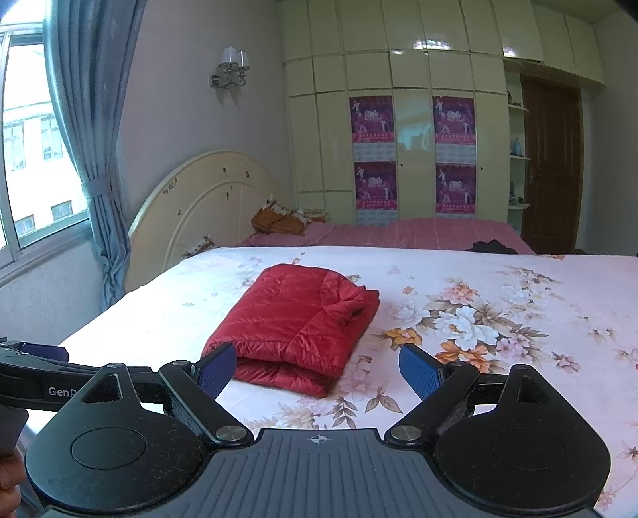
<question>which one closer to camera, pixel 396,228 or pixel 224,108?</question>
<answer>Pixel 224,108.</answer>
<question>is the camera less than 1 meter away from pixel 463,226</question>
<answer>No.</answer>
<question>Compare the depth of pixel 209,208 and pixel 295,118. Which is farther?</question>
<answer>Pixel 295,118.</answer>
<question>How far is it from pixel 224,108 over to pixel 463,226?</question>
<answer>About 1.81 meters.</answer>
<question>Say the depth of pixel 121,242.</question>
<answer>About 0.95 meters.</answer>
